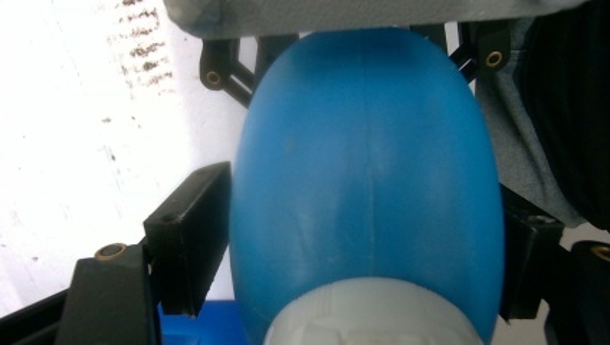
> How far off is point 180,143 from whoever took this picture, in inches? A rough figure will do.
10 inches
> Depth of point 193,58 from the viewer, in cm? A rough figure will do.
23 centimeters
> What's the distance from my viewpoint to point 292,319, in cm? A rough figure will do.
6 centimeters
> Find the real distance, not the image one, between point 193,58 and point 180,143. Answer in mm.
68 millimeters
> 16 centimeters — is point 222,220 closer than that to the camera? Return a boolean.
True
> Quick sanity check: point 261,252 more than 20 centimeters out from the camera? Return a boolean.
False
